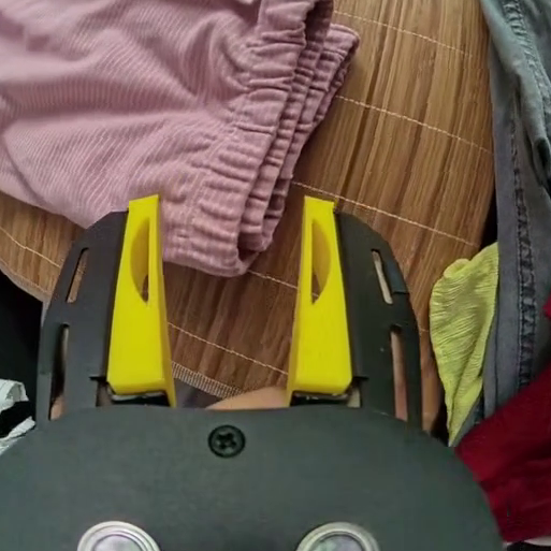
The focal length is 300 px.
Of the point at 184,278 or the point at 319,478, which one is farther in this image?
the point at 184,278

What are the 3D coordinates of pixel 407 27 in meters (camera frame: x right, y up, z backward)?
(0.157, 0.257, -0.240)

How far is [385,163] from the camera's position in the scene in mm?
280

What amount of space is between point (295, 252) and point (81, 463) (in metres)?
0.270

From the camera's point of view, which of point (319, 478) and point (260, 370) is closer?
point (319, 478)

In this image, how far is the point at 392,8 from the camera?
0.772 feet

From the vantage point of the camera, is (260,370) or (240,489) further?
(260,370)

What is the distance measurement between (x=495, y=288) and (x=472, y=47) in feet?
0.858

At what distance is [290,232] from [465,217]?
188mm

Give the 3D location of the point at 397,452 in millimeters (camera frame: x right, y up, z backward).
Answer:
(25, -37, -55)

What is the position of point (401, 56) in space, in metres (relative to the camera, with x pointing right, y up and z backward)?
(0.142, 0.221, -0.250)

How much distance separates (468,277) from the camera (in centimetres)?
27.9

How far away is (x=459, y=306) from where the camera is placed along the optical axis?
291 millimetres

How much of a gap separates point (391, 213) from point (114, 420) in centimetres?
29.5

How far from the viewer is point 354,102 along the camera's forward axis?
0.269 metres

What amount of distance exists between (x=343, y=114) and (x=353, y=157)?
1.79 inches

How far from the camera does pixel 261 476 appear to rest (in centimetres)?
5.0

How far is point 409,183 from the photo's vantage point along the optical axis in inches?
11.09

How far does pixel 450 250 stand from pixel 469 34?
9.72 inches

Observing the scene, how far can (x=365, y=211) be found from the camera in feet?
0.960

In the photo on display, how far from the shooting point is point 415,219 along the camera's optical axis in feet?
0.949
